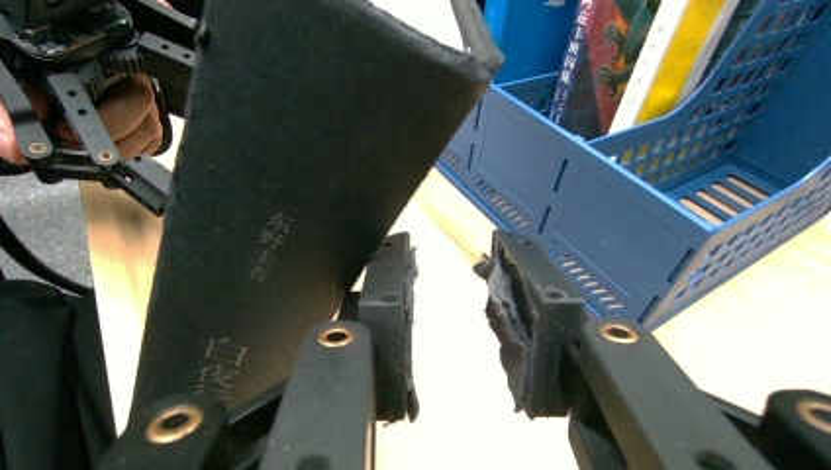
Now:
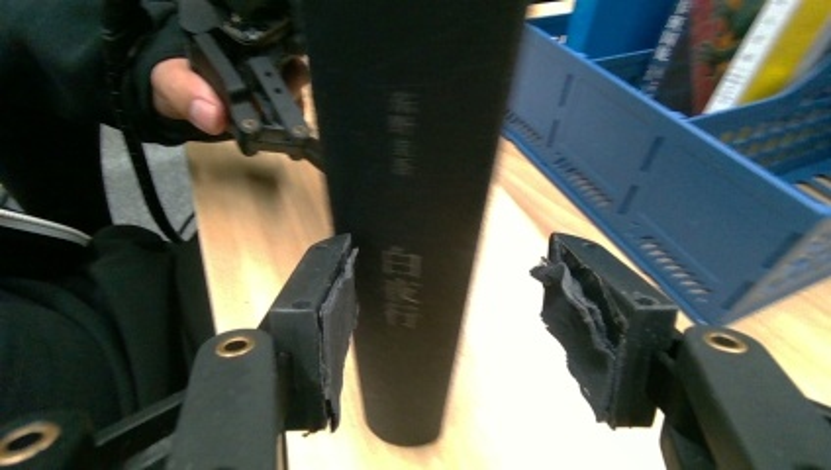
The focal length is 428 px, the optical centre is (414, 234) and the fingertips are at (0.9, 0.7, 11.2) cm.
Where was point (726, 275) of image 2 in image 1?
[635, 290]
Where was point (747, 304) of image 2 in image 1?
[658, 316]
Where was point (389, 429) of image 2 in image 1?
out of view
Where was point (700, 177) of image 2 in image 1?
[604, 197]
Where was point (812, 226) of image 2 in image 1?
[703, 242]
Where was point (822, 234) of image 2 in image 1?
[712, 249]
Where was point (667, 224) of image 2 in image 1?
[580, 243]
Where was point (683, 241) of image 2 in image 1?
[596, 259]
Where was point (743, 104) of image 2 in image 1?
[639, 124]
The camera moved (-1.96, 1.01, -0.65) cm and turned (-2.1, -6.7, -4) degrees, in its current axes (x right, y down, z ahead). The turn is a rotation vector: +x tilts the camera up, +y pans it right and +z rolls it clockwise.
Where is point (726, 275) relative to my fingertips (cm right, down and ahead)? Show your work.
In image 1: (635, 290)
Lens distortion: small
With the camera's turn undone = (635, 290) rotated by (2.1, 6.7, 4) degrees = (697, 296)
Disparity in x = 697 − 726 = -29 px
Pixels from centre = 697 − 414 = 283 px
Depth = (focal length × move right − pixels from centre × move ahead) ÷ disparity = (428 × (-1.96) − 283 × (-0.65)) ÷ (-29) = (-838.88 − (-183.95)) ÷ (-29) = -654.93 ÷ (-29) = 22.6 cm
Right of the camera = (x − centre x) × depth ÷ focal length = (726 − 414) × 22.6 ÷ 428 = 16.5 cm
Down from the camera = (y − centre y) × depth ÷ focal length = (275 − 234) × 22.6 ÷ 428 = 2.2 cm
From the fingertips = (right, down, depth) − fingertips = (16.5, 2.2, 22.6) − (0.9, 0.7, 11.2) = (15.6, 1.5, 11.4) cm
Would closing now pinch that exact spot? no
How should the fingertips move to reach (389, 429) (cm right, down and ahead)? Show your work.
In image 1: out of view, so can't triangulate
Estimated depth ≈ 18.7 cm
Right of the camera = (x − centre x) × depth ÷ focal length = (389 − 414) × 18.7 ÷ 428 = -1.1 cm
Down from the camera = (y − centre y) × depth ÷ focal length = (429 − 234) × 18.7 ÷ 428 = 8.5 cm
From the fingertips = (right, down, depth) − fingertips = (-1.1, 8.5, 18.7) − (0.9, 0.7, 11.2) = (-2.0, 7.8, 7.5) cm
Would closing now pinch that exact spot? no
